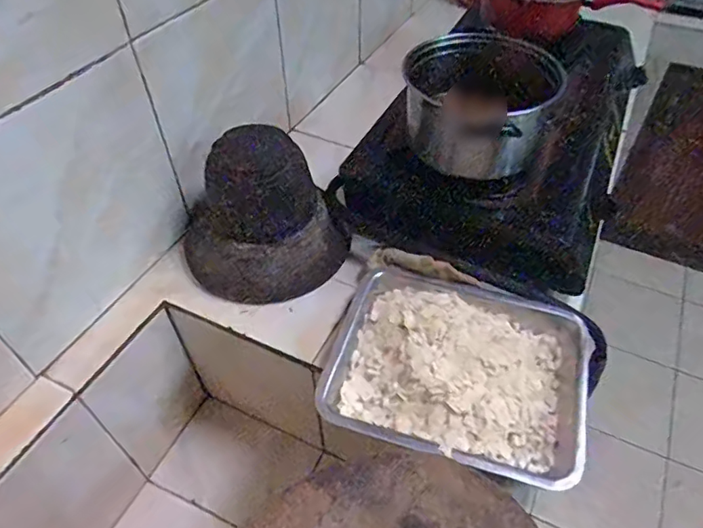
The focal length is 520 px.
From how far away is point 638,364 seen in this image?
154.7 cm

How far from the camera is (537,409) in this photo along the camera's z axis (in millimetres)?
605

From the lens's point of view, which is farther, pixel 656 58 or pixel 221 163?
pixel 656 58

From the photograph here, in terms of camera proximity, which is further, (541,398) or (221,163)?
(221,163)

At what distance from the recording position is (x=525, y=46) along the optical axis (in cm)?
73.0

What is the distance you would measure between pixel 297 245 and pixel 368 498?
14.60 inches

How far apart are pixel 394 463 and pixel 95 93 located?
1.772ft

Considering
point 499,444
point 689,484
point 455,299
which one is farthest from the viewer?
point 689,484

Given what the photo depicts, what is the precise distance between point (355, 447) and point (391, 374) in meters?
0.107

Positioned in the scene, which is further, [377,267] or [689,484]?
[689,484]

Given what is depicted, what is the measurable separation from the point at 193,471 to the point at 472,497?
1.756ft

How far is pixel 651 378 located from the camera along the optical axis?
1514mm

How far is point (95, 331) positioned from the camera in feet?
2.556

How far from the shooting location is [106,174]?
0.687 meters

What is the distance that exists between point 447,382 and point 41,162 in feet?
1.720

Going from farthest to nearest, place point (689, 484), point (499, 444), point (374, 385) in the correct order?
1. point (689, 484)
2. point (374, 385)
3. point (499, 444)

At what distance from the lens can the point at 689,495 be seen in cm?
133.8

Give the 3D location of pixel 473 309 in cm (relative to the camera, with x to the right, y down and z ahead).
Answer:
(16.5, 6.2, 69.7)

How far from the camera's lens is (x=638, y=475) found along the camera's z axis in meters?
1.386

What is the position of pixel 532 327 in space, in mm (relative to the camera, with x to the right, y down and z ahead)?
(245, 86, 696)

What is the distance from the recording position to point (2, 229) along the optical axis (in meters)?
0.586

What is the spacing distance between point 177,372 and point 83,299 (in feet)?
0.684

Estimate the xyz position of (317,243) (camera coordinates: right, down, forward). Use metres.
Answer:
(-0.049, -0.030, 0.778)
